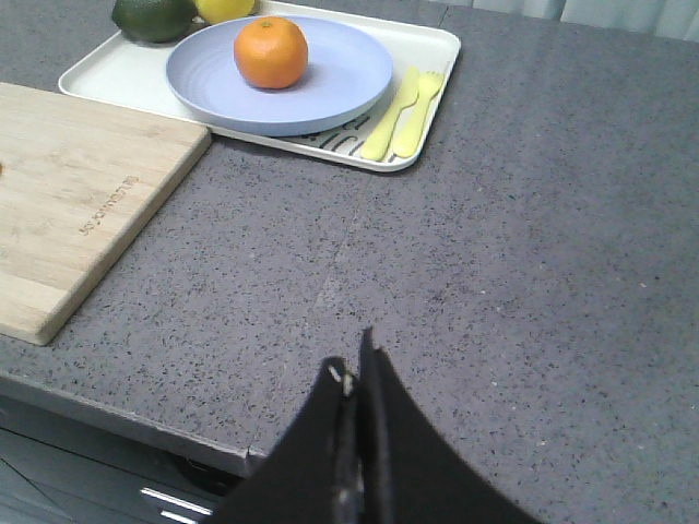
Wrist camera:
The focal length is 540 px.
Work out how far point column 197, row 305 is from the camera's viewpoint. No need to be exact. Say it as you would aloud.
Thirty-eight centimetres.

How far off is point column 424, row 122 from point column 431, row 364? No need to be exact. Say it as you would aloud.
Twenty-six centimetres.

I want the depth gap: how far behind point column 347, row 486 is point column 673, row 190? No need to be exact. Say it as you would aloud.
Thirty-nine centimetres.

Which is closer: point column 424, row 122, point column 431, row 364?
Point column 431, row 364.

